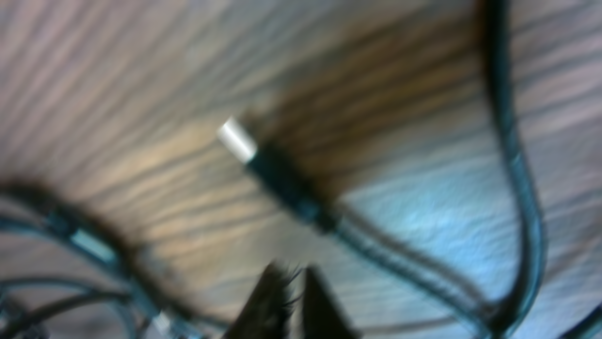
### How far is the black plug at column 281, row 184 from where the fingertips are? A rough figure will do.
It's 3 cm.

